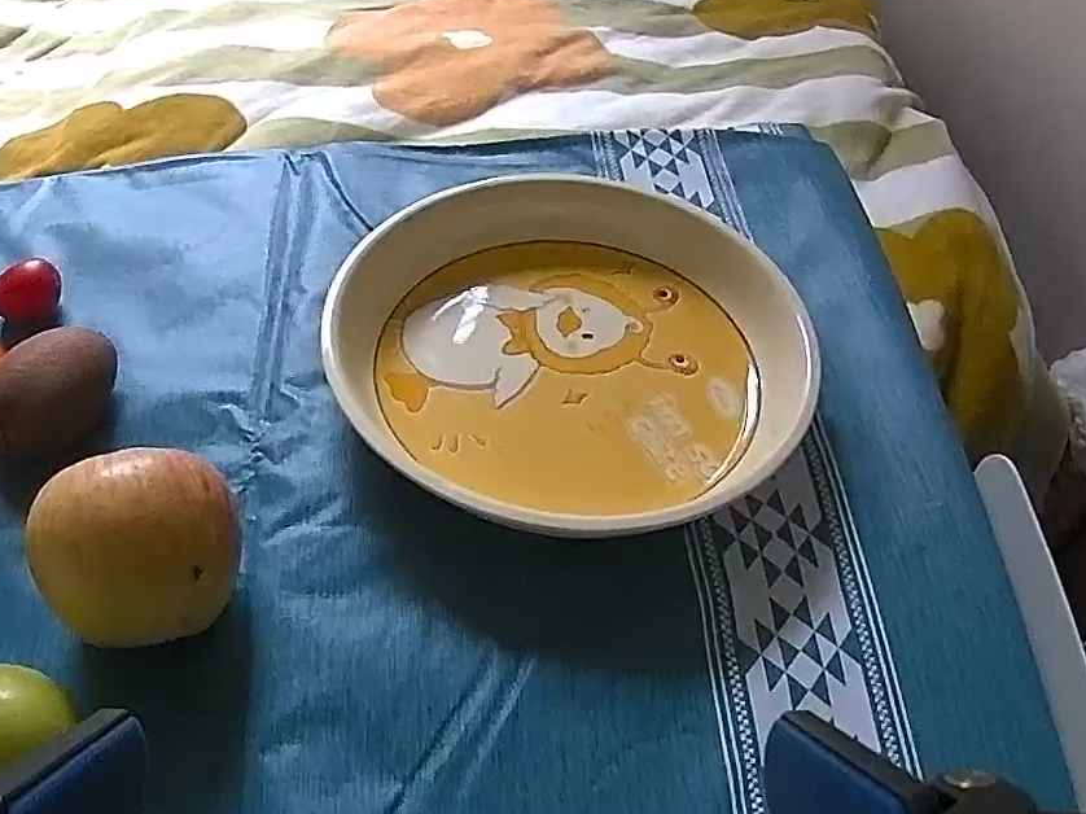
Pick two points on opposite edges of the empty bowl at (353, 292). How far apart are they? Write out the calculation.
Physical span ≈ 19.7 cm
Opposite edges: (322, 356), (818, 356)
Apparent span = 818 - 322 = 496 px
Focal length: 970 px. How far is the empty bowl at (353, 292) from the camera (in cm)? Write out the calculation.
Depth = focal length · physical span / apparent span = 970 · 19.7 / 496 = 38.5 cm
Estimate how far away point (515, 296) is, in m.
0.42
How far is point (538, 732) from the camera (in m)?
0.31
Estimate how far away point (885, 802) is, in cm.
9.5
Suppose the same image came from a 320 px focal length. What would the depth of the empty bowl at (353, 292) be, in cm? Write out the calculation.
Depth = focal length · physical span / apparent span = 320 · 19.7 / 496 = 12.7 cm
